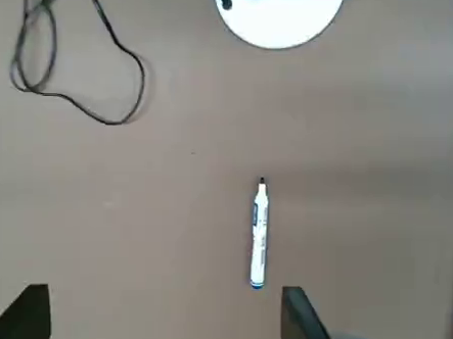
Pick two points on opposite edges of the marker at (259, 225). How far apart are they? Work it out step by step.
True size ≈ 13.6 cm
Edge pixels: (257, 288), (261, 178)
Size in pixels = √((261 - 257)² + (288 - 178)²) = 110 px
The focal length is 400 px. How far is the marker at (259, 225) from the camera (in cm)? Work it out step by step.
Depth = focal length · true size / size in pixels = 400 · 13.6 / 110 = 49.5 cm
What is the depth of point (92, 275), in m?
0.515
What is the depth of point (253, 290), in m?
0.491
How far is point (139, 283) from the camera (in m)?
0.509
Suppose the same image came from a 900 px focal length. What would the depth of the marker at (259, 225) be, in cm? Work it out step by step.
Depth = focal length · true size / size in pixels = 900 · 13.6 / 110 = 111.3 cm
